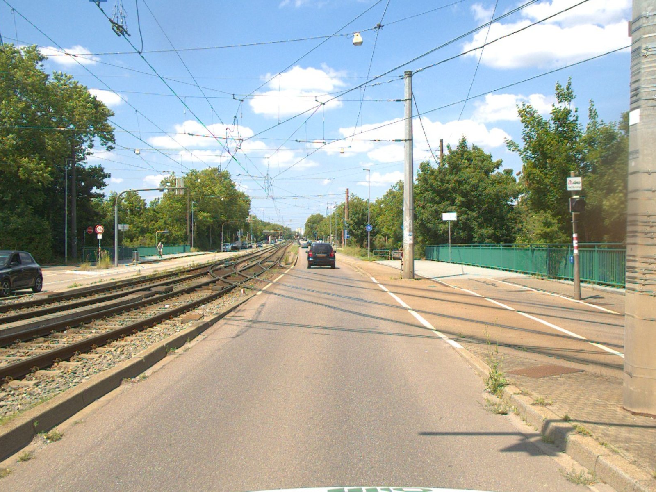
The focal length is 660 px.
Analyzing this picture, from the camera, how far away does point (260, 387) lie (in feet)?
23.2

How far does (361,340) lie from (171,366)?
11.6 feet

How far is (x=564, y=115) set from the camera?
24.3 metres

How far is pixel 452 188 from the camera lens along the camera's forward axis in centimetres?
5439

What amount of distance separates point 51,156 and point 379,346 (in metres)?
52.8

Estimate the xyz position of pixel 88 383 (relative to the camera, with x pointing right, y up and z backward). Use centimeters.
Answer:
(-234, -129, -655)

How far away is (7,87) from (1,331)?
4791 centimetres

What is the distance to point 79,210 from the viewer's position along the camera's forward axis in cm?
6359

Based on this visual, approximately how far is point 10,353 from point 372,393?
608cm

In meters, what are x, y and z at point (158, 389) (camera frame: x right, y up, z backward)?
(-1.77, -1.43, -6.97)

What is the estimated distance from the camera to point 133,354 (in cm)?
897

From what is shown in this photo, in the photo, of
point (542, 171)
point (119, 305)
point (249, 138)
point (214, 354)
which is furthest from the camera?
point (249, 138)

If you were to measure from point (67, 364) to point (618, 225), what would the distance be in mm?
18360

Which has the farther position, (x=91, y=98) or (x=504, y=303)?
(x=91, y=98)

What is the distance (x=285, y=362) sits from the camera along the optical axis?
847 centimetres

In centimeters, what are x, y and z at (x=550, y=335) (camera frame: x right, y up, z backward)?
(382, -147, -1125)

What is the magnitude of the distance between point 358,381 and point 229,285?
807 inches

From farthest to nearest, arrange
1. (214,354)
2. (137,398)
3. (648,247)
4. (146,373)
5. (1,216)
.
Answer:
(1,216) > (214,354) > (146,373) > (137,398) > (648,247)

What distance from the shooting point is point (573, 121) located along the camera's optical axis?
24599 mm

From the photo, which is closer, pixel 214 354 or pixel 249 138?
pixel 214 354

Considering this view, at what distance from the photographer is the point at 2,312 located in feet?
54.7

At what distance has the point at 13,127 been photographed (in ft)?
176

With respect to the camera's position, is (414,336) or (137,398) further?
(414,336)
